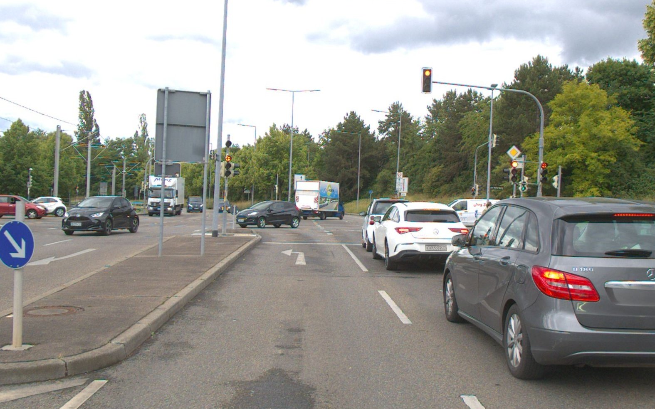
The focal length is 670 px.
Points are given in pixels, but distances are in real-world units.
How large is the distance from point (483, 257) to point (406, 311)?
232 cm

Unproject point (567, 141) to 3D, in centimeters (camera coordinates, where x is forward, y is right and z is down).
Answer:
(6503, 2318, -585)

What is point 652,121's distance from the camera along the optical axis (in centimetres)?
7225

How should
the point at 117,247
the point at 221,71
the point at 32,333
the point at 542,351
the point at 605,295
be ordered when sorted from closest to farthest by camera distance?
the point at 605,295
the point at 542,351
the point at 32,333
the point at 117,247
the point at 221,71

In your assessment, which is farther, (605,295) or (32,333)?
(32,333)

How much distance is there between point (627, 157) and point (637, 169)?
4.87 ft

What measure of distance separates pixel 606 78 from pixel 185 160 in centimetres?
7386

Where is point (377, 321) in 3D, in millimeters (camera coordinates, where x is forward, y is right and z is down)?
(8481, 633, 1406)

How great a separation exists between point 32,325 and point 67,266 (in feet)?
27.4

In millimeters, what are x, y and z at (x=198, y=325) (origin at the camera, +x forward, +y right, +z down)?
(7961, -1525, 1364)

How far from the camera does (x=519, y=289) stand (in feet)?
18.6

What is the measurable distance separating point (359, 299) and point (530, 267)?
4.95 metres

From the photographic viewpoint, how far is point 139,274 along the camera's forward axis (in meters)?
11.9

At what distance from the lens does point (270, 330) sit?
302 inches

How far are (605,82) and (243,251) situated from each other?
7312 centimetres

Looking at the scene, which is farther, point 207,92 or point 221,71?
point 221,71

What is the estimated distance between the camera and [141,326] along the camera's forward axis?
23.3 feet

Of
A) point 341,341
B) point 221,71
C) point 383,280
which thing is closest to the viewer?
point 341,341

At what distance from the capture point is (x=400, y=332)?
7751 mm

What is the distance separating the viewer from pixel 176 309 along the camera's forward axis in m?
8.45

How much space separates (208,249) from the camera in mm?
17783

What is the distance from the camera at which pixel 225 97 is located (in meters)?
23.4

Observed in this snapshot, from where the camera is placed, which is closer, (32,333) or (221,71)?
(32,333)
